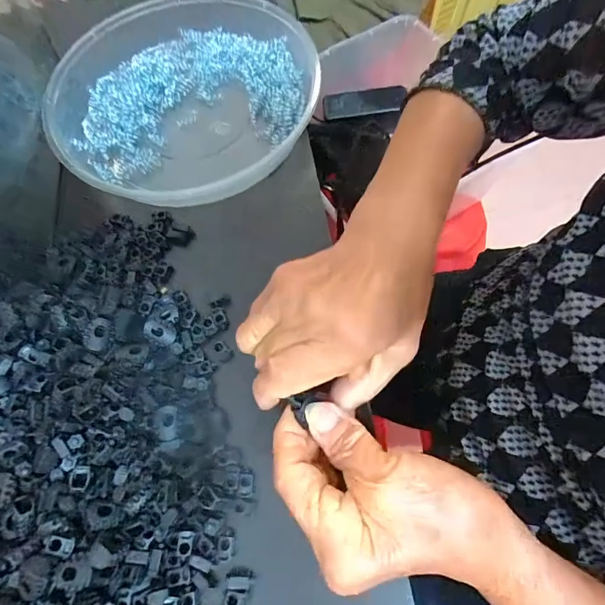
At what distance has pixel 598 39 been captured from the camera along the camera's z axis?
20.9 centimetres

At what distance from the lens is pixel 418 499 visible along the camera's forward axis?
16.8cm

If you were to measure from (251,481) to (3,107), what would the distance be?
0.36 metres

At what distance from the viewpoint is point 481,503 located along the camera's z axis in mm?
176

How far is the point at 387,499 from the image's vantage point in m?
0.17

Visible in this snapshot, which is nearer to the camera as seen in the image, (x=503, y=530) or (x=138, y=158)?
(x=503, y=530)

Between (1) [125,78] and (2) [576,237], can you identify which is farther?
(1) [125,78]

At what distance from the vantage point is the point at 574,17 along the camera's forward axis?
22.0cm

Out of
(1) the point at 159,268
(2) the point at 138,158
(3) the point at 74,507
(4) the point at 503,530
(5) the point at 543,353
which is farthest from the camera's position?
(2) the point at 138,158

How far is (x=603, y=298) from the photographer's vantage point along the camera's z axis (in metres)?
0.22

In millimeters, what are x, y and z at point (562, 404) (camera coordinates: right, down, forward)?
(159, 62, 243)

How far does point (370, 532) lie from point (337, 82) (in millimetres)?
634

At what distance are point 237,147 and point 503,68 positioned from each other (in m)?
0.21

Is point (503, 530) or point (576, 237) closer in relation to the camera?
point (503, 530)

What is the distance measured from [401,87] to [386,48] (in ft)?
0.21

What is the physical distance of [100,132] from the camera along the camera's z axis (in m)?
0.35

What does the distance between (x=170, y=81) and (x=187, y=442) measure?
1.070 feet

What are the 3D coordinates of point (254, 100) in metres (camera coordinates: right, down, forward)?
(-0.044, -0.185, 0.354)

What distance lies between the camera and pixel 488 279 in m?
0.37

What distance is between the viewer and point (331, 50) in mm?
574

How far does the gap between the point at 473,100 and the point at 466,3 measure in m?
1.45

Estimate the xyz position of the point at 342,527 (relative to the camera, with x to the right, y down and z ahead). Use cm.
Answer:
(1.7, 9.2, 16.6)

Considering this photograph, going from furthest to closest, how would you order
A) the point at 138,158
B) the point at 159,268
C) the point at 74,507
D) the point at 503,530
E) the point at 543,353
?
1. the point at 138,158
2. the point at 159,268
3. the point at 543,353
4. the point at 74,507
5. the point at 503,530
